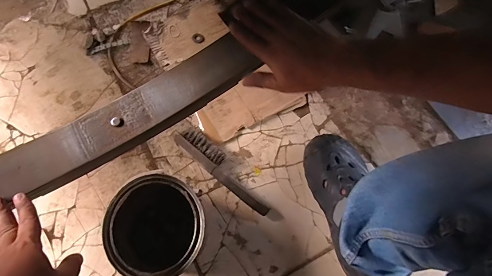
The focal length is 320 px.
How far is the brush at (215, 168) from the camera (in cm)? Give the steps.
Opposite edges: (181, 131), (270, 211)
Real size across the line of sight ~ 24.0 cm
Apparent size = sqrt((270 - 181)**2 + (211 - 131)**2) = 120 px
Distance = focal length * real size / apparent size = 320 * 24.0 / 120 = 64.0 cm
